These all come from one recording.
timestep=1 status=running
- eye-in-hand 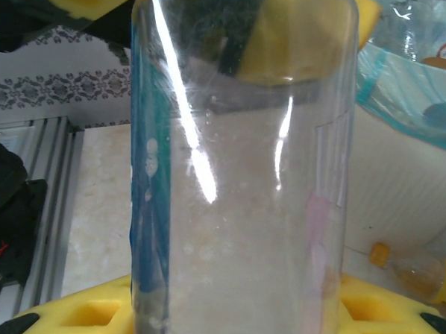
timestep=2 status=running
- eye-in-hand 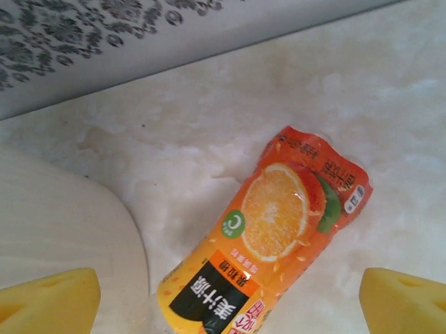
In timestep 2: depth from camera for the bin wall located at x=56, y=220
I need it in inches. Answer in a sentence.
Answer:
The distance between the camera and the bin wall located at x=56, y=220 comes out to 6.3 inches.
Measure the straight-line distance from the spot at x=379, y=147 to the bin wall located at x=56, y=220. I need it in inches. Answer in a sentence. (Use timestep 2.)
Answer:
Going straight from the spot at x=379, y=147 to the bin wall located at x=56, y=220 covers 7.9 inches.
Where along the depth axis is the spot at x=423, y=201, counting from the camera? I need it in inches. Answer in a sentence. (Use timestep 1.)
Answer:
From the lens, the spot at x=423, y=201 is about 13.6 inches away.
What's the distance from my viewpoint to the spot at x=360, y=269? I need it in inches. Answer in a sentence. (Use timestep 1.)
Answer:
The camera is separated from the spot at x=360, y=269 by 16.9 inches.
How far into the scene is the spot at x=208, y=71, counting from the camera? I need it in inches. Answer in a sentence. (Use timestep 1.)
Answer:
The estimated depth of the spot at x=208, y=71 from the camera is 2.5 inches.
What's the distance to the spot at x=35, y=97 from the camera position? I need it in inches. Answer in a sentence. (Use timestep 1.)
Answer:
The range from the camera to the spot at x=35, y=97 is 25.6 inches.
